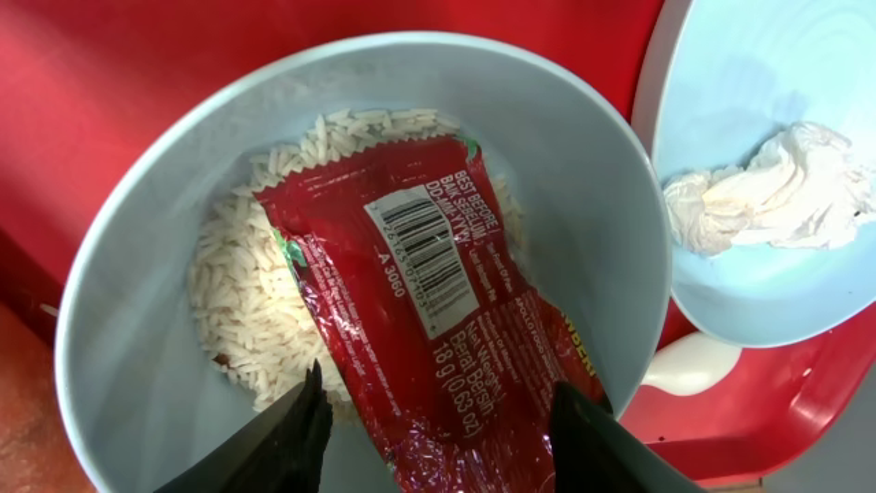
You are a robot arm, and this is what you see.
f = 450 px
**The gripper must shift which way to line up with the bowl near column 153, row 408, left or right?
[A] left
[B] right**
A

